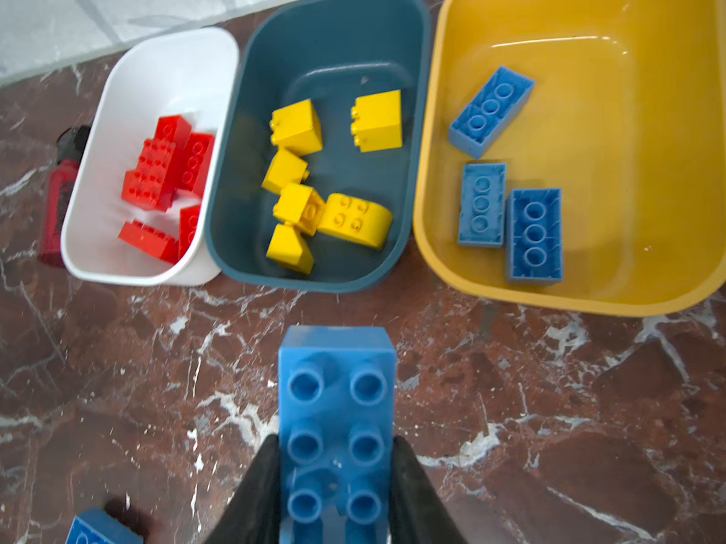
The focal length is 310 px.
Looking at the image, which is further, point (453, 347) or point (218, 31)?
point (218, 31)

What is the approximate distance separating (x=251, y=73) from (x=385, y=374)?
30.1 cm

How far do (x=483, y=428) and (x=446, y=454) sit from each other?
0.107 feet

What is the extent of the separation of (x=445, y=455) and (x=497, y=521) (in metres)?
0.05

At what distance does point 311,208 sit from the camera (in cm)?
27.4

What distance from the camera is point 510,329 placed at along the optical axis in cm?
24.7

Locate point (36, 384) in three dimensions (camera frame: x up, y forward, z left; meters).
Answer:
(-0.121, 0.312, 0.375)

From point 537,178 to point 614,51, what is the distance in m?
0.12

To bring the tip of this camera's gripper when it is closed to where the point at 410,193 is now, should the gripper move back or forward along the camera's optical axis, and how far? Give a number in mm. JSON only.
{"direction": "forward", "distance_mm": 120}

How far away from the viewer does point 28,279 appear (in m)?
0.35

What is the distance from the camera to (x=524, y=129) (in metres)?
0.28

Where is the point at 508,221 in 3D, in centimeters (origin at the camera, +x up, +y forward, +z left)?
(3.6, 24.7, -10.9)

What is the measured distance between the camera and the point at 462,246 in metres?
0.26

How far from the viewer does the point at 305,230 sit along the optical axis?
279 mm

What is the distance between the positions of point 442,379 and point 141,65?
0.43m

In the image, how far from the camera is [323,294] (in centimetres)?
27.8

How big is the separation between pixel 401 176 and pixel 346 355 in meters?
0.24

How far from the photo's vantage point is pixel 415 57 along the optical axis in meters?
0.28

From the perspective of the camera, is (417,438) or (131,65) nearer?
(417,438)

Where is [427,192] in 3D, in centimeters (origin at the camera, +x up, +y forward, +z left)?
(5.4, 23.2, -4.6)

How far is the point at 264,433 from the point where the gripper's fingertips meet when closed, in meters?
0.20

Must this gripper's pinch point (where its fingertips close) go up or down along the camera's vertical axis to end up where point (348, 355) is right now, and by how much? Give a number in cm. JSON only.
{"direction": "up", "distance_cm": 3.1}

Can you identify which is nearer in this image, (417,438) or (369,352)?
(369,352)

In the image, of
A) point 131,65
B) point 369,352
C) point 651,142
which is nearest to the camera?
point 369,352

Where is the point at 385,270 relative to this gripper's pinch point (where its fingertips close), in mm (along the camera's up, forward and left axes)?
(52, 112, -25)

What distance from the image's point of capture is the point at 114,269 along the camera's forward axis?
10.75 inches

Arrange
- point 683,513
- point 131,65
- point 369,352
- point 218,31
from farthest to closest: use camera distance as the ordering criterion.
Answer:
1. point 131,65
2. point 218,31
3. point 683,513
4. point 369,352
